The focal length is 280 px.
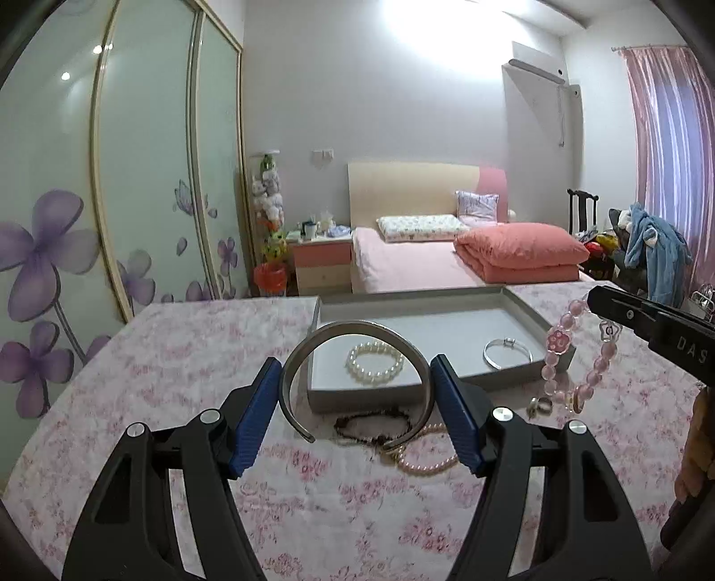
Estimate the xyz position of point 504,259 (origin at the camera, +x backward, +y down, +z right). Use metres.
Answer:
(-1.180, -0.148, 0.706)

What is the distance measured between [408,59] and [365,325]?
2.654m

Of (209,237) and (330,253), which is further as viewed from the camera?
(330,253)

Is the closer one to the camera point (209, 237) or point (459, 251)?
point (209, 237)

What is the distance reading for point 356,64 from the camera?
1.761 metres

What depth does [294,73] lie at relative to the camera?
1752 mm

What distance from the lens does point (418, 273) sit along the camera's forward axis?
55.15 inches

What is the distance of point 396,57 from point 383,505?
272.3 centimetres

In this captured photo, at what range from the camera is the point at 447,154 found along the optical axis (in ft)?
6.980

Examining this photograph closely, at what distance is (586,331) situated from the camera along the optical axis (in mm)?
338

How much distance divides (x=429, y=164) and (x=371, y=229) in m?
0.764

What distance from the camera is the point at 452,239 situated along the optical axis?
1903mm

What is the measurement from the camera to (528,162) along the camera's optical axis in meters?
2.168

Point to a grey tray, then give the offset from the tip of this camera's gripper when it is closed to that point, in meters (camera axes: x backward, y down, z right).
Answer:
(521, 309), offset (-0.257, -0.005, 0.266)

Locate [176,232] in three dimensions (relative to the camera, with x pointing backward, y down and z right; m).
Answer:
(-1.146, -0.291, -0.899)

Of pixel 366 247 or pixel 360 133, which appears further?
pixel 360 133

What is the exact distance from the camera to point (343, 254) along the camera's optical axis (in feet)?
6.759

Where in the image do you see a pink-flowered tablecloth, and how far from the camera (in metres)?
(188,358), 0.334 metres

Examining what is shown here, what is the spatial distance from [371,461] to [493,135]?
2764 mm
